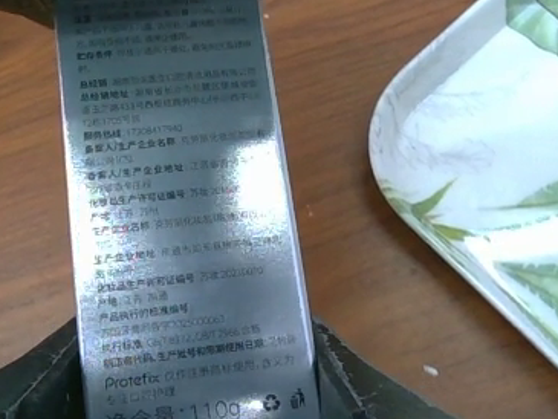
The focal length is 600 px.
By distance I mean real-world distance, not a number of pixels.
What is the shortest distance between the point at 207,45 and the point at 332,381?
72mm

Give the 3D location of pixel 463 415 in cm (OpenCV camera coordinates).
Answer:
(6.8, 7.6, 22.1)

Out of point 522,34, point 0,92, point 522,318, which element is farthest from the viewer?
point 0,92

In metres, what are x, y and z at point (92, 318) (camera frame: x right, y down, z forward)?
(-0.035, 0.020, 0.109)

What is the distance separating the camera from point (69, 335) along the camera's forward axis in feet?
0.407

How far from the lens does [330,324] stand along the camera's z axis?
9.30 inches

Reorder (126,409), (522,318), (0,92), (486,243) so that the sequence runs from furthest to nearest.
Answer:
(0,92), (486,243), (522,318), (126,409)

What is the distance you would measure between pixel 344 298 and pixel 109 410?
0.145 m

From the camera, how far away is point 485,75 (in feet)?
0.848

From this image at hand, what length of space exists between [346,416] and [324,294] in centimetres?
14.6

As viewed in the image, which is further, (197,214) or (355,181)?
(355,181)

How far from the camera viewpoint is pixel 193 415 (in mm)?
107

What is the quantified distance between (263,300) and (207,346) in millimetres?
14

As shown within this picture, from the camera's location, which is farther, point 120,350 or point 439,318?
point 439,318

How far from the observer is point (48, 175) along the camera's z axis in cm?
27.1

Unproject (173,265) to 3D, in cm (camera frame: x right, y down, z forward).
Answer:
(-2.0, 1.1, 11.3)

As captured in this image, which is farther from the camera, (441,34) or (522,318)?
(441,34)

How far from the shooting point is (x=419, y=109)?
257 millimetres

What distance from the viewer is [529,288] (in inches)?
9.02

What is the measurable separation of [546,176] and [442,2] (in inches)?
3.68

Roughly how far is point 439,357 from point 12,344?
0.176 m

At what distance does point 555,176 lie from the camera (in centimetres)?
24.1

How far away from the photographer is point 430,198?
0.803 ft
